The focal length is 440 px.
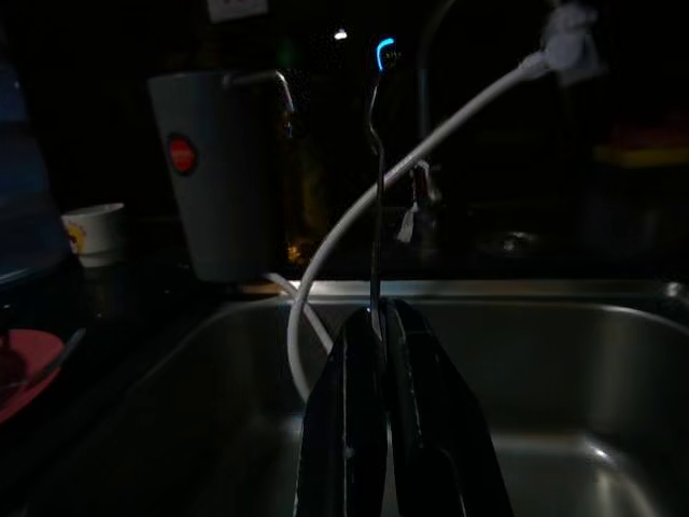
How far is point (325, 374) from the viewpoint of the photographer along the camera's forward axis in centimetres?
8.3

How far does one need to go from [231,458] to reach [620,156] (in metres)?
0.539

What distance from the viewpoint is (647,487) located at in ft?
1.326

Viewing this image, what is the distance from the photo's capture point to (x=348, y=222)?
0.418m

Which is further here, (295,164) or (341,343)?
(295,164)

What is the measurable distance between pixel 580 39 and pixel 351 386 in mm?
385

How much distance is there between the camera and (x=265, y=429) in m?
0.538

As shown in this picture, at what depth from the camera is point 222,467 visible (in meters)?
0.489

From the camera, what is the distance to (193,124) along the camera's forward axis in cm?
47.1

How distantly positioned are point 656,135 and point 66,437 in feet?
1.948

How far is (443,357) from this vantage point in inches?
3.14

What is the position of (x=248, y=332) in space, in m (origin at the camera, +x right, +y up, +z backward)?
(-0.114, -0.097, -0.519)

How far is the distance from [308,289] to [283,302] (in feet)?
0.438

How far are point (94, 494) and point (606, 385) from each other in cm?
46.9

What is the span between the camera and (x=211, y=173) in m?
0.487

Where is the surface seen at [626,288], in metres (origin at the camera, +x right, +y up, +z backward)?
(0.291, -0.039, -0.448)

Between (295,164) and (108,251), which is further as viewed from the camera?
(108,251)

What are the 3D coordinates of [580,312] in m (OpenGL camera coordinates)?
(0.240, -0.063, -0.441)

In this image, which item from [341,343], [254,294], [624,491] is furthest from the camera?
[254,294]

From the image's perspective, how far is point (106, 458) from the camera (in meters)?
0.346

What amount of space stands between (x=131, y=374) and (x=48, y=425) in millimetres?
83

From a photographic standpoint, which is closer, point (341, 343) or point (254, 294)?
point (341, 343)

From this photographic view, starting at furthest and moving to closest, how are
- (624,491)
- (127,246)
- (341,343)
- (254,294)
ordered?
(127,246)
(254,294)
(624,491)
(341,343)
